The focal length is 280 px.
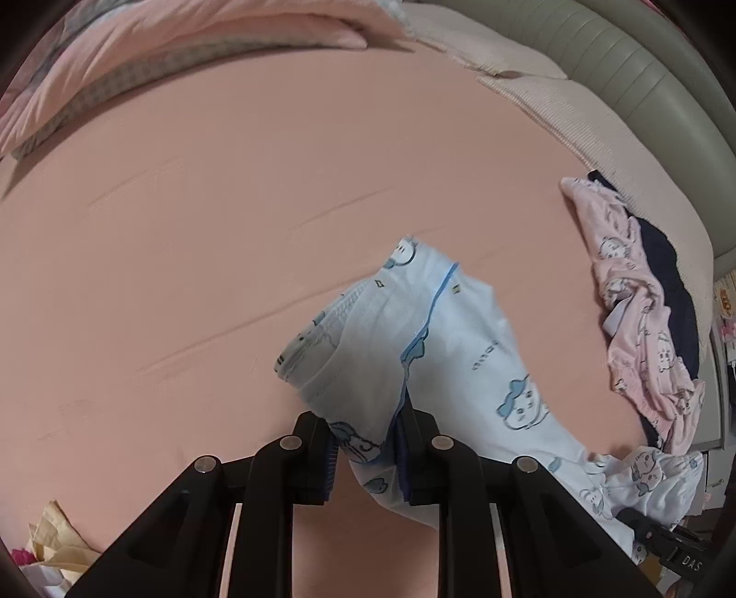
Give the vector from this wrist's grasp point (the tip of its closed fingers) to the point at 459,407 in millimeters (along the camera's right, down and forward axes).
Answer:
(49, 11, 3)

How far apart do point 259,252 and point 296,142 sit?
0.12m

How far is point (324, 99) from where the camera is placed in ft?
0.84

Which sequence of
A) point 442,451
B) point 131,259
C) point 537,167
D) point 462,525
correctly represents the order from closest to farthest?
1. point 462,525
2. point 442,451
3. point 131,259
4. point 537,167

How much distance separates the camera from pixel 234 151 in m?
0.21

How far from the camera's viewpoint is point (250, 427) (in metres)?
0.14

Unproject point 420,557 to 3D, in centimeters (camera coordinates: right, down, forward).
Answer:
(3.5, 14.7, 12.7)

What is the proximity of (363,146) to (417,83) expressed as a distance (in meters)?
0.22

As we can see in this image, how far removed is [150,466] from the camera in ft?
0.39

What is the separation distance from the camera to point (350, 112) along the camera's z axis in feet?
0.83

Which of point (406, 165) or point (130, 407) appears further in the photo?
point (406, 165)

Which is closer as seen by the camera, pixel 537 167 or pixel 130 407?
pixel 130 407

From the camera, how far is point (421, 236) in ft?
0.67

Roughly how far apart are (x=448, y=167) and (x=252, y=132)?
19.4 cm

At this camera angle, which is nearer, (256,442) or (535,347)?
(256,442)

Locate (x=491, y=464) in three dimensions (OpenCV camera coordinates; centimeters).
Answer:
(4.0, 4.5, 7.3)

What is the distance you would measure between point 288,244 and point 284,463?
0.482 feet

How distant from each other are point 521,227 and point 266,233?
8.81 inches

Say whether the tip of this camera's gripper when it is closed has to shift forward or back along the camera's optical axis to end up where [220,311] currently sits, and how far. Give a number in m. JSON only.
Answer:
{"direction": "forward", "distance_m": 0.030}

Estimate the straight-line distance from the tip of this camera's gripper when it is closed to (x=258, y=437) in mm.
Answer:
65

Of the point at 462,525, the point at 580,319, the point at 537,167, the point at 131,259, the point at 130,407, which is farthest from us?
the point at 537,167

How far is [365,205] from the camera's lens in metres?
0.20

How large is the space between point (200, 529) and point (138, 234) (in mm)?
218

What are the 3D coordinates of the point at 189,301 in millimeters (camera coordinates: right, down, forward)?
(-110, -10, 158)

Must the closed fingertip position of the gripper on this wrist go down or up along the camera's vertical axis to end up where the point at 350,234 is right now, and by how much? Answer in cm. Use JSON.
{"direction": "up", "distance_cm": 9.2}

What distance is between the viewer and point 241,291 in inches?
6.56

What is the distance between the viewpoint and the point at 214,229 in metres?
0.18
